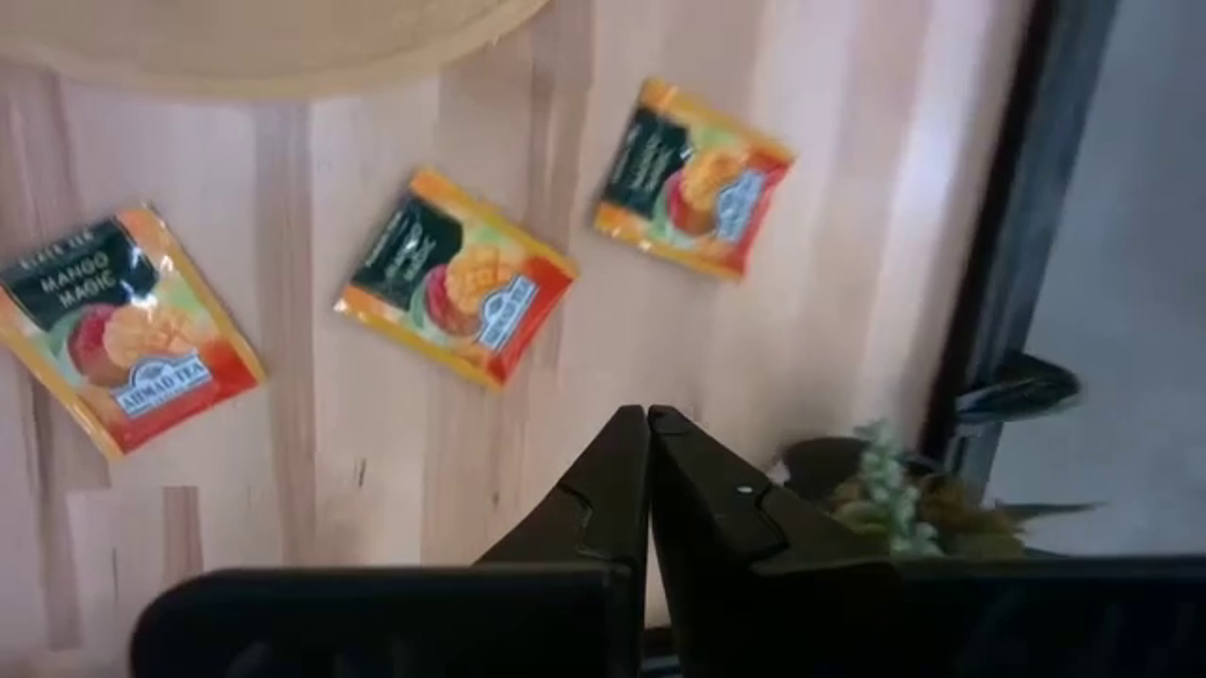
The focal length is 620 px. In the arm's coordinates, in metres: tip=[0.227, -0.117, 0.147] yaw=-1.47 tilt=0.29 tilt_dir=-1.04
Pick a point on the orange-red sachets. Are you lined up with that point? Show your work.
Orange-red sachets: pixel (456, 277)
Where the gripper would land: (527, 290)
Gap right in the picture ≈ -0.029 m
Gap up in the picture ≈ 0.006 m
Picture right, in the arm's axes = (cos(yaw), sin(yaw)) = (cos(-1.47), sin(-1.47)) = (0.101, -0.995)
Picture up, in the arm's axes = (-sin(yaw), cos(yaw)) = (0.995, 0.101)
Move = gap right × picture right + gap up × picture up = -0.029 × (0.101, -0.995) + 0.006 × (0.995, 0.101) = (0.003, 0.029) m
Target = tip + move = (0.227, -0.117) + (0.003, 0.029) = (0.230, -0.088) m
Length of the move = √(0.003² + 0.029²) = 0.029 m
Lined up (within 0.02 m)? 0.029 ≥ 0.02, so no
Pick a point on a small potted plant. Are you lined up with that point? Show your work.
Small potted plant: pixel (905, 500)
Where the gripper would land: (527, 290)
Gap right in the picture ≈ 0.151 m
Gap up in the picture ≈ -0.088 m
Picture right, in the arm's axes = (cos(yaw), sin(yaw)) = (cos(-1.47), sin(-1.47)) = (0.101, -0.995)
Picture up, in the arm's axes = (-sin(yaw), cos(yaw)) = (0.995, 0.101)
Move = gap right × picture right + gap up × picture up = 0.151 × (0.101, -0.995) + (-0.088) × (0.995, 0.101) = (-0.072, -0.159) m
Target = tip + move = (0.227, -0.117) + (-0.072, -0.159) = (0.155, -0.276) m
Length of the move = √((-0.072)² + (-0.159)²) = 0.175 m
Lined up (within 0.02 m)? 0.175 ≥ 0.02, so no
